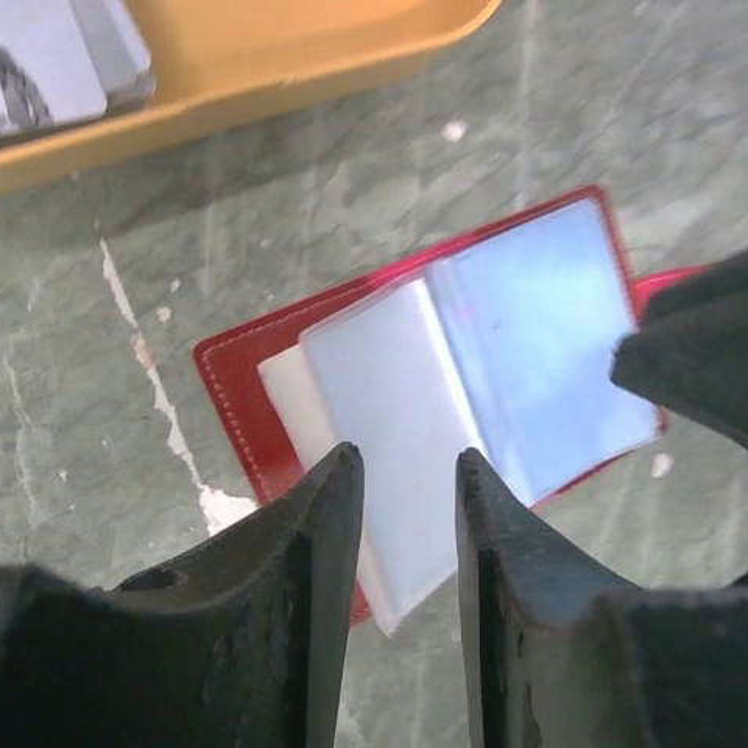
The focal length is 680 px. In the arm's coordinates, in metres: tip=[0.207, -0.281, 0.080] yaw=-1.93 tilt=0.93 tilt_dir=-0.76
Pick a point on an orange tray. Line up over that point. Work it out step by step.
Orange tray: pixel (256, 58)
Going straight down, the gripper lands at: (320, 424)
Gap right in the picture ≈ -0.020 m
Gap up in the picture ≈ 0.107 m
Picture right, in the arm's axes = (cos(yaw), sin(yaw)) = (cos(-1.93), sin(-1.93)) = (-0.352, -0.936)
Picture up, in the arm's axes = (-sin(yaw), cos(yaw)) = (0.936, -0.352)
Move = gap right · picture right + gap up · picture up = -0.020 · (-0.352, -0.936) + 0.107 · (0.936, -0.352) = (0.107, -0.019) m
Target = tip + move = (0.207, -0.281) + (0.107, -0.019) = (0.314, -0.300) m
Length of the move = √(0.107² + (-0.019)²) = 0.109 m
Already lined up (within 0.02 m)? 0.109 ≥ 0.02, so no
